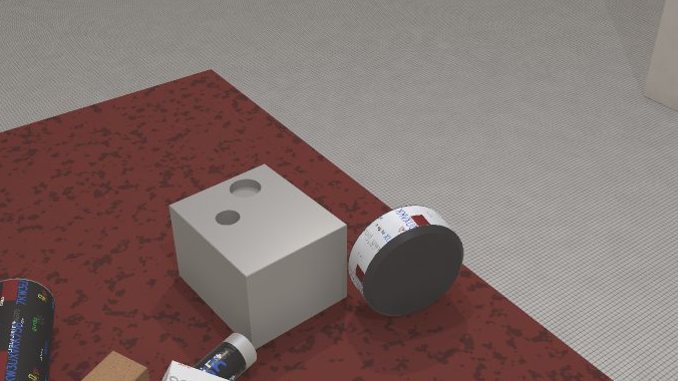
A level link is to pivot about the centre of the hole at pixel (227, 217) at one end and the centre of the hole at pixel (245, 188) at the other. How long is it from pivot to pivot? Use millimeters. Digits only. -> 40
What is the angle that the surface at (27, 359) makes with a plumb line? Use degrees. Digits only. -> 47
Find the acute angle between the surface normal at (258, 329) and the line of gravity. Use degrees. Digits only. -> 90
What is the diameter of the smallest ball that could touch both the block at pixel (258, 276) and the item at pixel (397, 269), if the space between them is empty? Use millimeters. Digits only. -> 6
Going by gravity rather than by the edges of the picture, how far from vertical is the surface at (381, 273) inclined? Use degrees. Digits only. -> 0
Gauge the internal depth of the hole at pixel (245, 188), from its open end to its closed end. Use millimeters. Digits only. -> 8
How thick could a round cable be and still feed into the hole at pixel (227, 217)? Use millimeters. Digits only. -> 19
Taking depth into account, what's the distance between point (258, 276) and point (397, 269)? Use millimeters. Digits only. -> 103
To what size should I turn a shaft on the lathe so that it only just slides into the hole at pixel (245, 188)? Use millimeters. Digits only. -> 26
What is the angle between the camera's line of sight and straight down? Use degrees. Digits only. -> 54
